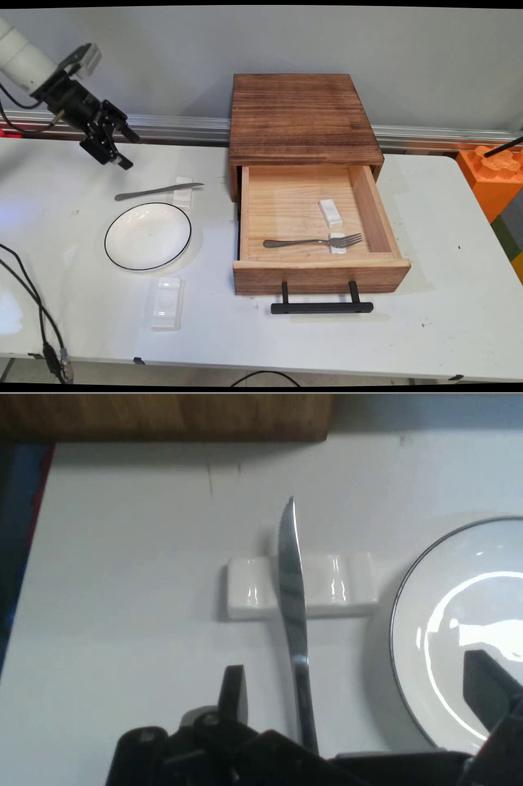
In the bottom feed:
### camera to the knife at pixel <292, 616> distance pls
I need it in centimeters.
33.1 centimeters

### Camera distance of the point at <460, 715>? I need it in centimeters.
32.0 centimeters

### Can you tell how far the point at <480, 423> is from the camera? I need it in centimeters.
39.8 centimeters

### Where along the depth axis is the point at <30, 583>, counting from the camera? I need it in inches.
14.2 inches

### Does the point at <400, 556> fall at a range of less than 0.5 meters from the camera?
yes

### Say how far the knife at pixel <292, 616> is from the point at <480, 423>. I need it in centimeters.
22.6 centimeters

